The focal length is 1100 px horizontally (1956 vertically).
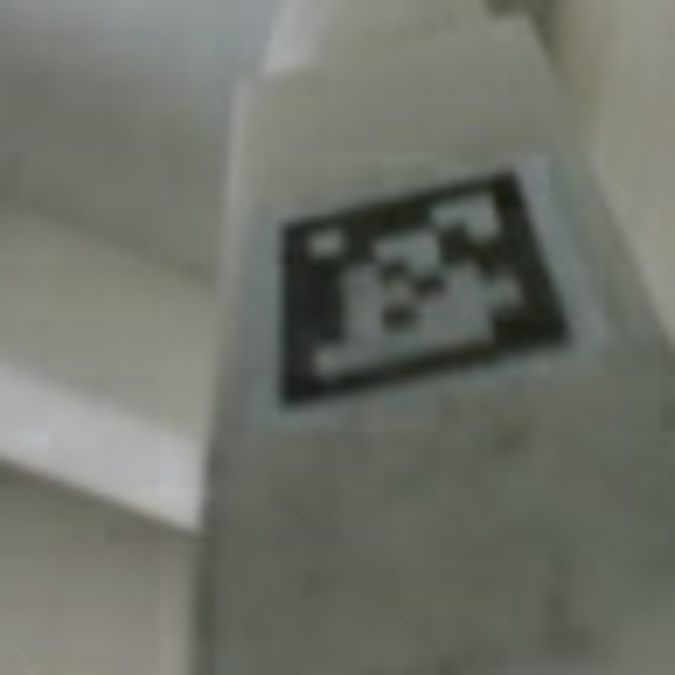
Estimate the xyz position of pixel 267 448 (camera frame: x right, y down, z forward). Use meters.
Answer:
(-0.004, 0.004, 0.071)

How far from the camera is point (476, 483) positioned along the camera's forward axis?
6.6cm

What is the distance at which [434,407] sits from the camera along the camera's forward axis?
2.80 inches

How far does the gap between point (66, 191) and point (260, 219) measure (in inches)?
2.46

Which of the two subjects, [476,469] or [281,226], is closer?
[476,469]

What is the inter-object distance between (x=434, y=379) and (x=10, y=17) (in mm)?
87

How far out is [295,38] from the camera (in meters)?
0.134

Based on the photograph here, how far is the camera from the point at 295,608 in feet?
0.201

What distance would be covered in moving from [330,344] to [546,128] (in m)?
0.028

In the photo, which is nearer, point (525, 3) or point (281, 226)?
point (281, 226)

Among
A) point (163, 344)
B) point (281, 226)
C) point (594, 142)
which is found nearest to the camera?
point (281, 226)

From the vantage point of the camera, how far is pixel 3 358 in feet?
0.438

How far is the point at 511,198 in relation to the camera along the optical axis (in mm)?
88

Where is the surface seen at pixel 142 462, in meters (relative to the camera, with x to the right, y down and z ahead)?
(-0.023, 0.008, 0.135)

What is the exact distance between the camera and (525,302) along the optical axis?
0.078 m

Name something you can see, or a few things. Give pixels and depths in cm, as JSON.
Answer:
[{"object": "leg", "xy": [448, 372], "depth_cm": 7.4}]

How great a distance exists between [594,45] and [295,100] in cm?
3.9

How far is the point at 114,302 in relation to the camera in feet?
0.470
